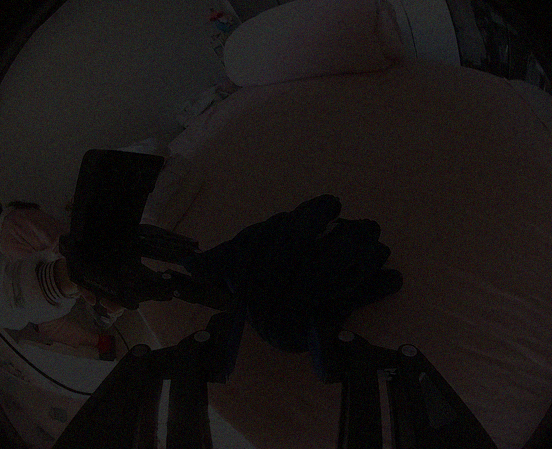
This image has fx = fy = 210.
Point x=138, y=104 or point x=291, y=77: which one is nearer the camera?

Point x=291, y=77

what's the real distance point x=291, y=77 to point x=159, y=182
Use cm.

76.8 centimetres

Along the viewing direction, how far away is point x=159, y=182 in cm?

36.8 centimetres

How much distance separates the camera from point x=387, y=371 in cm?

6.3 centimetres

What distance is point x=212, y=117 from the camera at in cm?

84.7 centimetres

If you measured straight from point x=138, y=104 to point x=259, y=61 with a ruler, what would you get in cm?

156.6 centimetres

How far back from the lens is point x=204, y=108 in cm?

168.3 centimetres

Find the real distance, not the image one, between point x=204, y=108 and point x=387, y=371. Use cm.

219.8 centimetres

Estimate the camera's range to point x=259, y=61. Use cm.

70.7 centimetres

